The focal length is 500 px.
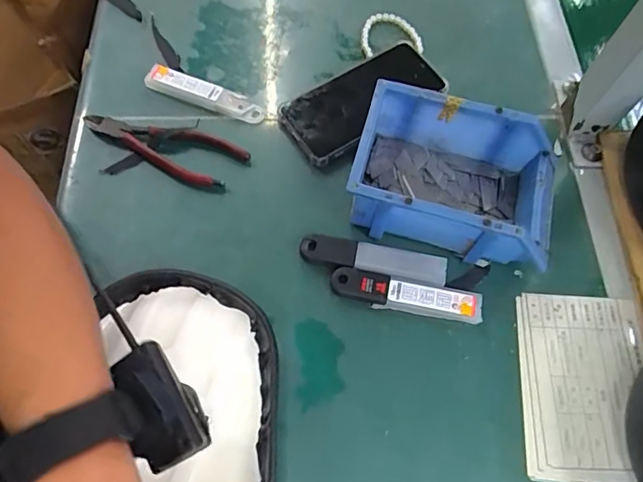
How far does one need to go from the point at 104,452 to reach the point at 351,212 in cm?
27.8

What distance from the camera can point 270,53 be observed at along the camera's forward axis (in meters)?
0.56

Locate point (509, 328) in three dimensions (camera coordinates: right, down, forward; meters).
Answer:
(0.162, 0.076, 0.436)

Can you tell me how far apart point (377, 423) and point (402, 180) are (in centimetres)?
22.2

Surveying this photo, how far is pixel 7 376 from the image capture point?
242 mm

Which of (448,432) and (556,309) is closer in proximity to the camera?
(448,432)

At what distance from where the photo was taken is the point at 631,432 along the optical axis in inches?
15.08

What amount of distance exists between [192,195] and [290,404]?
0.699 ft

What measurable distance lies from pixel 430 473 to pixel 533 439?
0.288 feet

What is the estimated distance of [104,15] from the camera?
570 millimetres

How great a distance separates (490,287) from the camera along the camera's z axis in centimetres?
44.9

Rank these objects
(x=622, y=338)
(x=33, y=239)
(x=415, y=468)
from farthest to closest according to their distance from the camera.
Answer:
(x=622, y=338) > (x=415, y=468) > (x=33, y=239)

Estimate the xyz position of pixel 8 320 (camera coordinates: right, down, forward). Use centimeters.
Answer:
(-15.5, 4.0, 24.8)

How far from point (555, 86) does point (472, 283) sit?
0.835 ft

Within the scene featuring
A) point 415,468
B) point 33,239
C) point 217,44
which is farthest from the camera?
point 217,44

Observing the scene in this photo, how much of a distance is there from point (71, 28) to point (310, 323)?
545 millimetres

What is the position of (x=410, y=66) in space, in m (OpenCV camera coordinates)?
(0.096, -0.188, 0.539)

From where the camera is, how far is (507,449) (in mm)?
395

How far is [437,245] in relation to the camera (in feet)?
1.51

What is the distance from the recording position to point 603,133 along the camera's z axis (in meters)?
0.51

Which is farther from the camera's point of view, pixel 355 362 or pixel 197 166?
pixel 197 166

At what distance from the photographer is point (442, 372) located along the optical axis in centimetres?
41.9

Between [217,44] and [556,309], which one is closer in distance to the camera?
[556,309]
